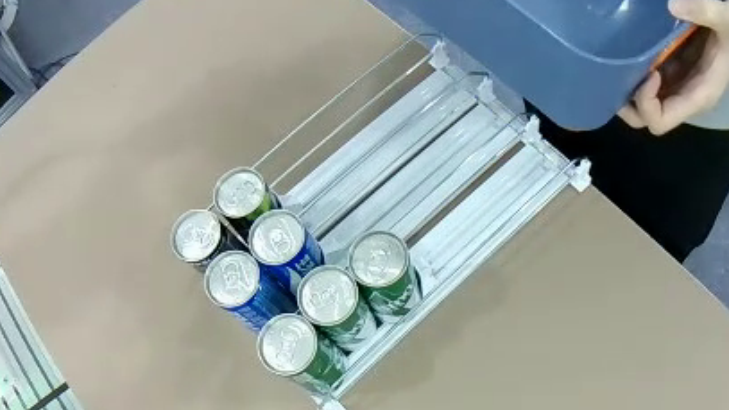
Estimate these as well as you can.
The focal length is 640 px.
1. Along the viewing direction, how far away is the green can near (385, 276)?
20.9 in
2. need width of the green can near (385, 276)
1.8 in
